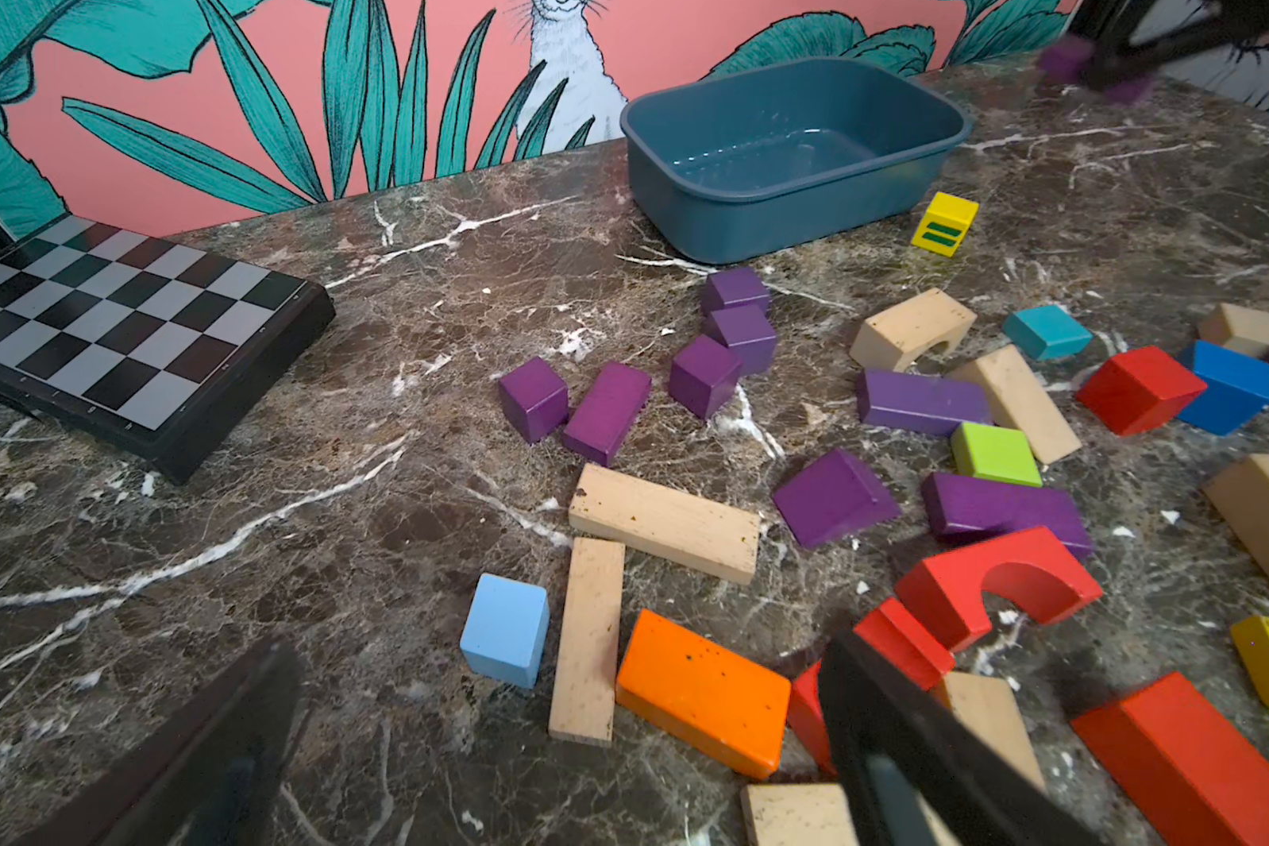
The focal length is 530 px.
[request] How much is the width of the light blue cube near column 507, row 616? No need to be exact.
[reply] A grasp on the light blue cube near column 507, row 616 requires a jaw opening of about 32 millimeters.
[request] What distance separates the tan block near column 926, row 321 from the camera? No need to be exact.
[reply] The estimated depth of the tan block near column 926, row 321 from the camera is 314 millimeters.
[request] how far apart the orange block near column 688, row 685 and the tan block near column 926, row 321
No need to be exact.
[reply] A straight line from the orange block near column 688, row 685 to the tan block near column 926, row 321 would be 244 millimeters long.
[request] Which of these two is further from the camera: the light blue cube near column 507, row 616, the dark blue storage bin near column 777, row 156?
[reply] Measured from the camera, the farther of the light blue cube near column 507, row 616 and the dark blue storage bin near column 777, row 156 is the dark blue storage bin.
